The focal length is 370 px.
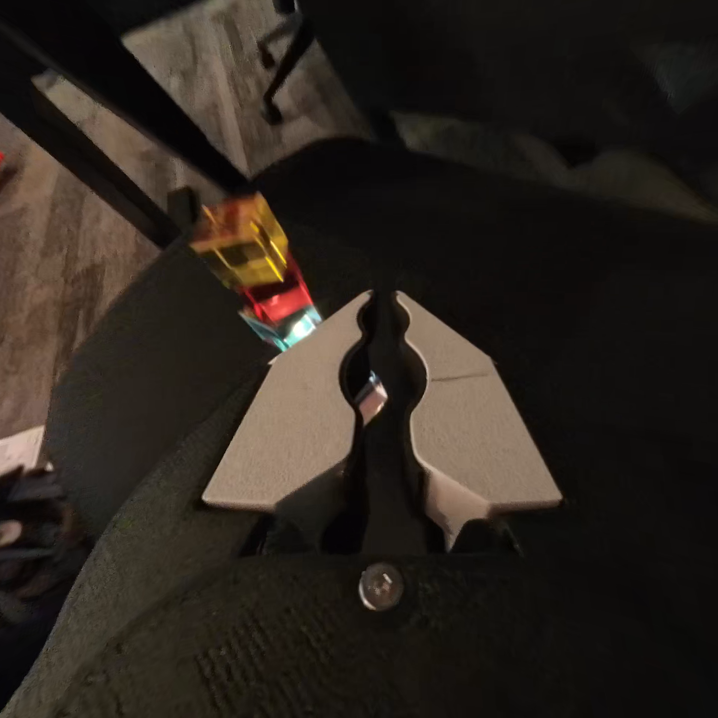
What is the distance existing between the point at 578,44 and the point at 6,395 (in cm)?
139.1

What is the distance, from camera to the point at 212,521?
0.218ft

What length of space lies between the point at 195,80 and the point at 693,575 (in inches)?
81.21

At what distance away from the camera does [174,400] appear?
31.1cm

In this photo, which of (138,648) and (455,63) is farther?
(455,63)

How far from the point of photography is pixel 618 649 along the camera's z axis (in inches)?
1.79

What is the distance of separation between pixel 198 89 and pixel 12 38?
5.286 ft

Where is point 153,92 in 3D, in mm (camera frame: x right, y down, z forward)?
(-166, -221, 298)

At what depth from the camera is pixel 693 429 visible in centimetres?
19.3

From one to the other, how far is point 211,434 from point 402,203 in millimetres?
314

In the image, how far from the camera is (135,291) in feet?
1.153

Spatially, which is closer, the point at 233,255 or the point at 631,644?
the point at 631,644

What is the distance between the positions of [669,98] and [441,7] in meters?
0.183

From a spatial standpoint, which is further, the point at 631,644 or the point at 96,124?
the point at 96,124

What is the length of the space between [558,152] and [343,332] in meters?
1.018

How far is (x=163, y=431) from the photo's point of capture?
305 mm

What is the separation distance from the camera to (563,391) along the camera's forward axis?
0.737 ft

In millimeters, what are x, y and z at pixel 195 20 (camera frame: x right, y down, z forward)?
(-829, -1746, 1816)

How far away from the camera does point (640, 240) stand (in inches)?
10.08

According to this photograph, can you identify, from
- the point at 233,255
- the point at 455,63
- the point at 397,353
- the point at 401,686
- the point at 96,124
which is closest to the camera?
the point at 401,686

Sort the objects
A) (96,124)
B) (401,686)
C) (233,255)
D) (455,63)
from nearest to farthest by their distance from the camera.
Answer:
(401,686) → (233,255) → (455,63) → (96,124)

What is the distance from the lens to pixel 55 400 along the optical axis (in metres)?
0.346

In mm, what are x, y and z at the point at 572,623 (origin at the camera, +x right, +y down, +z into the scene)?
(27, 33, 48)
